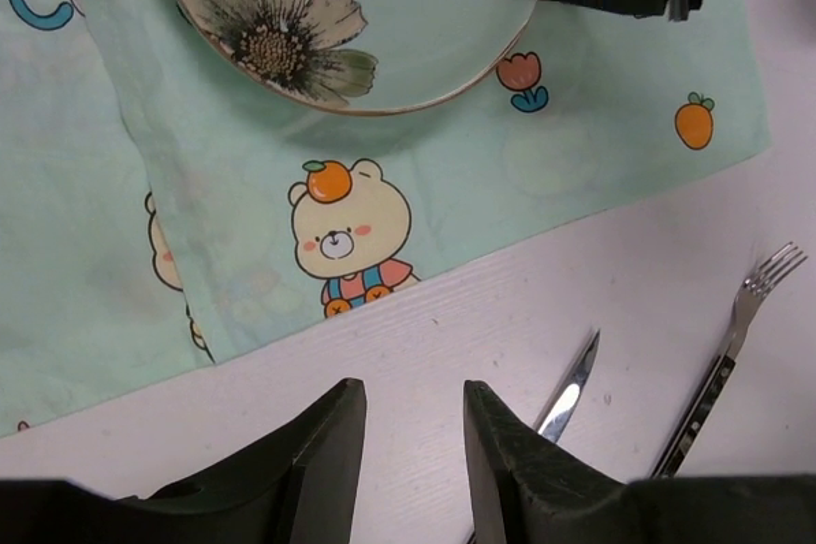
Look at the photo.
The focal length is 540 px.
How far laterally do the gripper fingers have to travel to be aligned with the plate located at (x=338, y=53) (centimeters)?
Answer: 4.6 cm to the left
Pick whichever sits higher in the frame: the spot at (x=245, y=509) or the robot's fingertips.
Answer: the robot's fingertips
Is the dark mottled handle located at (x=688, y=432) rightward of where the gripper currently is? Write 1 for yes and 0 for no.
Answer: 1
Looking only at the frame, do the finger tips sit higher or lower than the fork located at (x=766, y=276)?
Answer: lower
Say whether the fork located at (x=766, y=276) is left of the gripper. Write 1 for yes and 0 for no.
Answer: 0
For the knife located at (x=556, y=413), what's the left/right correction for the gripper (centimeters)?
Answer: 9.2 cm to the right
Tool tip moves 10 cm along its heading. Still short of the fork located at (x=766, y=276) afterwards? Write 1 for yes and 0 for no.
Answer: 1
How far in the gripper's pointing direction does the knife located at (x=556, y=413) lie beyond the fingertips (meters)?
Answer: 0.104 m
